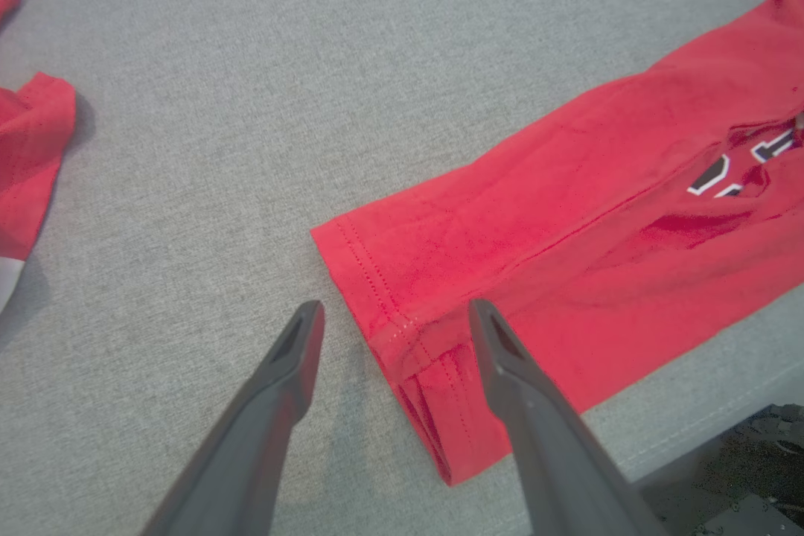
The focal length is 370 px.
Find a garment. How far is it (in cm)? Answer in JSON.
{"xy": [684, 192], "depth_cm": 17.3}
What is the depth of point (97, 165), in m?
0.17
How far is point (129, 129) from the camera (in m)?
0.18
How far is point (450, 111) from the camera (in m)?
0.19
